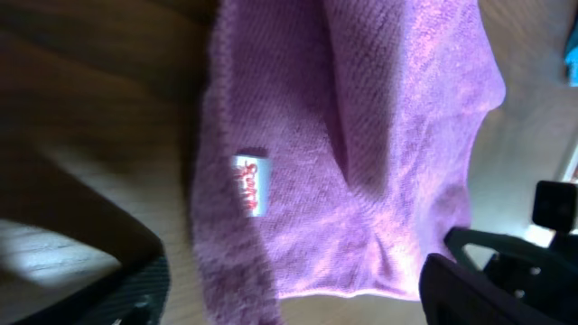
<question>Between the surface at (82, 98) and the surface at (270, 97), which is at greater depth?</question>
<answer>surface at (270, 97)</answer>
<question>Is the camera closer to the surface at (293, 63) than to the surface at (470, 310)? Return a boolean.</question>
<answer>false</answer>
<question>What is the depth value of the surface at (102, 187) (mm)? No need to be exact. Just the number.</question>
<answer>77</answer>
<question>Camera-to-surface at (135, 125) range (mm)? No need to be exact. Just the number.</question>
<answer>77</answer>
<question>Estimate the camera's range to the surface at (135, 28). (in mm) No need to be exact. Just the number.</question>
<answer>70</answer>
